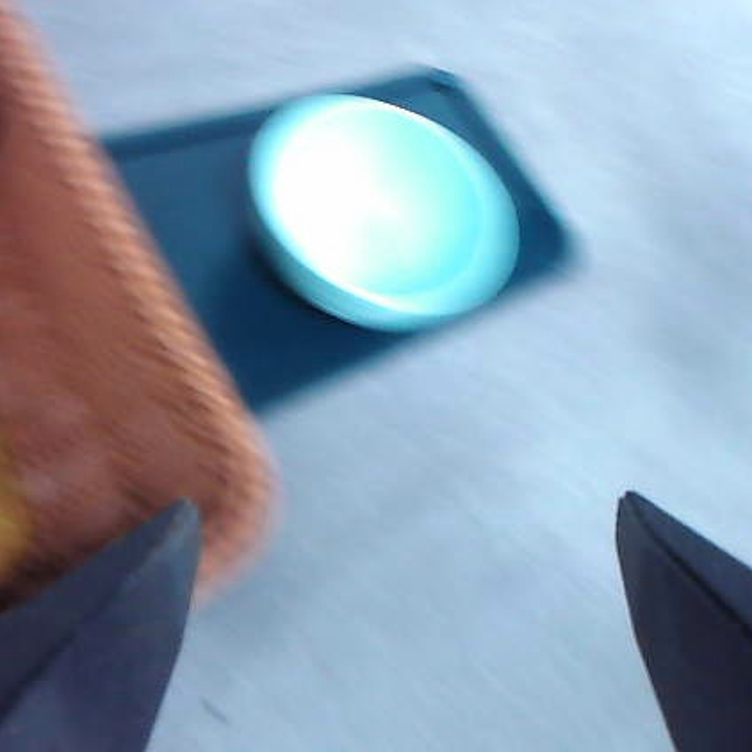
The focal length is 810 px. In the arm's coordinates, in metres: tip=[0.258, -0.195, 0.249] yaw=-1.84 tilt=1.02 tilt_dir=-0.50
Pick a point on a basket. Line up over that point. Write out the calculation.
Basket: at (63, 328)
Where the gripper would land: (203, 748)
Offset right in the image ~ -0.082 m
Offset up in the image ~ 0.146 m
Image right, in the arm's axes = (cos(yaw), sin(yaw)) = (cos(-1.84), sin(-1.84)) = (-0.266, -0.964)
Image up, in the arm's axes = (-sin(yaw), cos(yaw)) = (0.964, -0.266)
Move = offset right * image right + offset up * image up = -0.082 * (-0.266, -0.964) + 0.146 * (0.964, -0.266) = (0.163, 0.040) m
Goal = tip + move = (0.258, -0.195) + (0.163, 0.040) = (0.421, -0.155) m
Distance to move = sqrt(0.163**2 + 0.040**2) = 0.168 m
Already lined up (within 0.02 m)? 0.168 >= 0.02, so no
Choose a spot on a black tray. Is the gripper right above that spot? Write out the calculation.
Black tray: at (186, 168)
Where the gripper would land: (203, 748)
Offset right in the image ~ -0.049 m
Offset up in the image ~ 0.259 m
Image right, in the arm's axes = (cos(yaw), sin(yaw)) = (cos(-1.84), sin(-1.84)) = (-0.266, -0.964)
Image up, in the arm's axes = (-sin(yaw), cos(yaw)) = (0.964, -0.266)
Move = offset right * image right + offset up * image up = -0.049 * (-0.266, -0.964) + 0.259 * (0.964, -0.266) = (0.263, -0.022) m
Goal = tip + move = (0.258, -0.195) + (0.263, -0.022) = (0.521, -0.217) m
Distance to move = sqrt(0.263**2 + (-0.022)**2) = 0.264 m
Lined up (within 0.02 m)? 0.264 >= 0.02, so no
